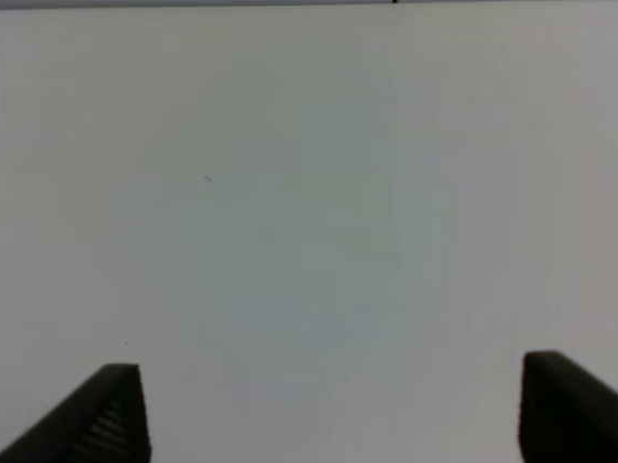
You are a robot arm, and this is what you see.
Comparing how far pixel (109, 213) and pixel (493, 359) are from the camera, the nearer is pixel (493, 359).
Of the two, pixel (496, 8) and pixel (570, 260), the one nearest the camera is pixel (570, 260).
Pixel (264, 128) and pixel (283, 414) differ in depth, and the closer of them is pixel (283, 414).
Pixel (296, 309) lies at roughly 41.3 cm from the camera.
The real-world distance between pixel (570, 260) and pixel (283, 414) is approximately 21.7 cm.
